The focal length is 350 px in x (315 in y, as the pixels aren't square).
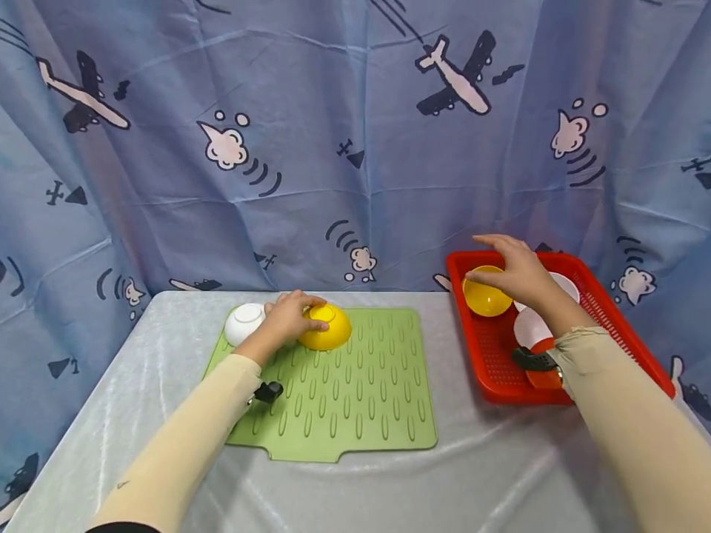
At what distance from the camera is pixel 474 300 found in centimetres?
74.1

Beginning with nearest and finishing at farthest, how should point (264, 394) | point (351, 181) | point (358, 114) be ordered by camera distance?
point (264, 394), point (358, 114), point (351, 181)

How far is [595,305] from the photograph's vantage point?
0.67 m

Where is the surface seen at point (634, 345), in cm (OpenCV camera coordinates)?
(43.7, 13.8, 57.6)

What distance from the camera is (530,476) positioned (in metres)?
0.51

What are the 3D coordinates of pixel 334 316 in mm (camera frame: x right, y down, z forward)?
(-41, 106, 685)

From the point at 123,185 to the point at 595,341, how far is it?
2.700 ft

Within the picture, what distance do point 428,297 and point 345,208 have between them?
283 mm

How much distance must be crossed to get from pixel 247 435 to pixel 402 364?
0.958 feet

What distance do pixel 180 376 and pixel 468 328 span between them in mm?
523

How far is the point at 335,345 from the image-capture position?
688mm

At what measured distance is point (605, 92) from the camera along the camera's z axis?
1.901ft

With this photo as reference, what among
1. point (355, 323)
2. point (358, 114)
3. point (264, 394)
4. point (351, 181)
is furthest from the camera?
point (355, 323)

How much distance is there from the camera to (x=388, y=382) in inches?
24.63

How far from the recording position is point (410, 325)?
72.6cm

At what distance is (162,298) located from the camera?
2.634ft

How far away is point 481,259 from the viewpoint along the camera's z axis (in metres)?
0.73

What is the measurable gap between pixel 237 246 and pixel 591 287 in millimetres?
698

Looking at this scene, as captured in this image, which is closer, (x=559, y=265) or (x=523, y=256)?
(x=523, y=256)

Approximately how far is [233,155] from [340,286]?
373 millimetres

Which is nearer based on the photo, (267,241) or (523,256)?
(523,256)

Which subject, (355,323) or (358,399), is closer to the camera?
(358,399)

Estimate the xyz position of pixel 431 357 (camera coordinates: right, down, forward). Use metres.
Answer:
(0.141, 0.189, 0.672)
